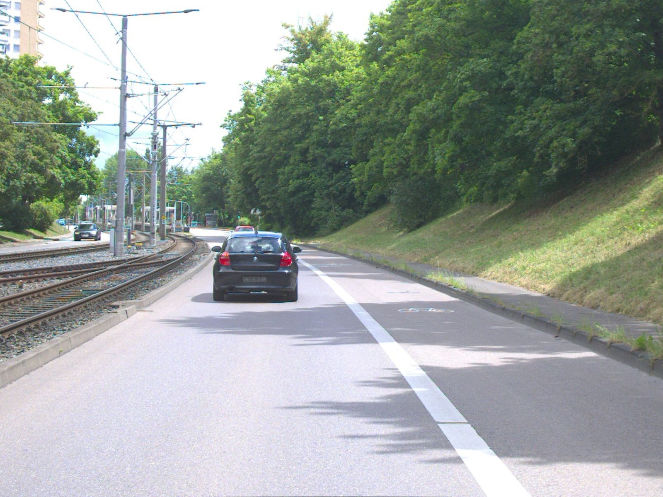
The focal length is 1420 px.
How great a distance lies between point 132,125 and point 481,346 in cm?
4659

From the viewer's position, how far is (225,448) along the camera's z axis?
383 inches

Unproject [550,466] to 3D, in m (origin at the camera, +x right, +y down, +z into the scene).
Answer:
(1.40, 1.39, 9.10)

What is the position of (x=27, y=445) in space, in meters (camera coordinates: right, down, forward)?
(-2.11, 1.36, 9.84)

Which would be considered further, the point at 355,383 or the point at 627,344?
the point at 627,344

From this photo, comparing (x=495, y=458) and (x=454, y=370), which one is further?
(x=454, y=370)

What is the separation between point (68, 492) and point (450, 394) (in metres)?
5.38

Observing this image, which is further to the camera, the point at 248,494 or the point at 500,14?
the point at 500,14

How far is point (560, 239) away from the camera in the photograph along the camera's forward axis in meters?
40.0

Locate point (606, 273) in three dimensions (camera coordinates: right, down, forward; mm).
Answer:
(5337, 493, 27518)

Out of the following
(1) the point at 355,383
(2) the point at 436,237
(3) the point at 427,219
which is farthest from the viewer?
(3) the point at 427,219

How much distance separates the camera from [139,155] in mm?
62906

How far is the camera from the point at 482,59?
53327 mm

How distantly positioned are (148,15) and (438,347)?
156 ft

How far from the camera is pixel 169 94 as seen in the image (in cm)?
6356

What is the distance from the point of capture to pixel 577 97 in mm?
46442

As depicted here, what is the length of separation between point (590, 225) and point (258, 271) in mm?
14931

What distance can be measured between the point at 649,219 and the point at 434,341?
15.8 m

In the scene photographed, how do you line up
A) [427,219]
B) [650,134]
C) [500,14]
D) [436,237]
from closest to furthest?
[650,134]
[500,14]
[436,237]
[427,219]

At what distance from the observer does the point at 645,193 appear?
3942 cm

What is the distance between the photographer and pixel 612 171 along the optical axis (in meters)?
51.1

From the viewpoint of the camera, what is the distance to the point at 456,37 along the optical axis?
52.6 meters

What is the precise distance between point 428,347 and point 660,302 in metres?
5.24
